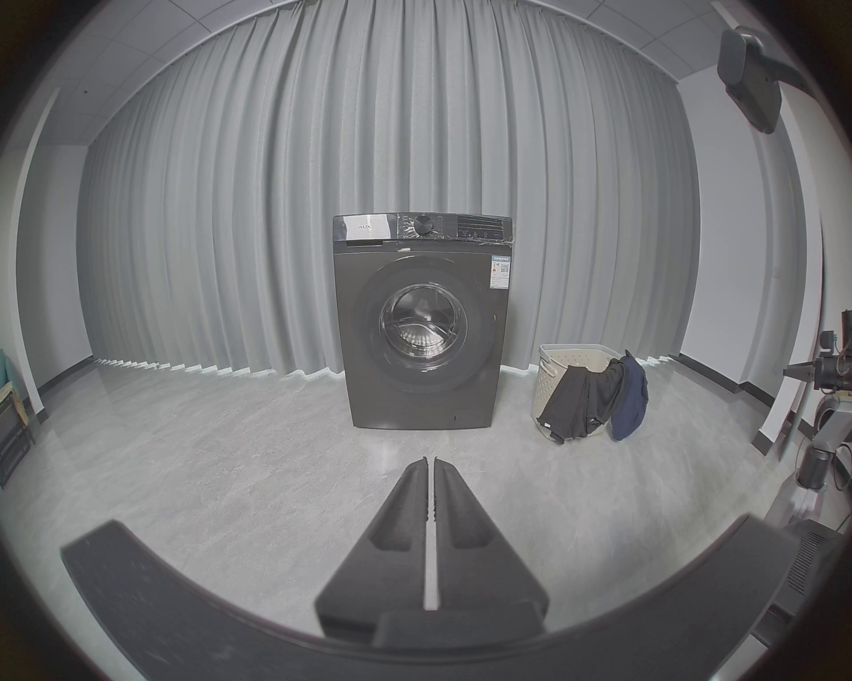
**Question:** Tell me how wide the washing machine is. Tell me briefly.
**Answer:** The real width of the washing machine is roughly 0.59m.

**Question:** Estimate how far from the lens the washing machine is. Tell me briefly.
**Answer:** The washing machine sits 0.80m from the camera.

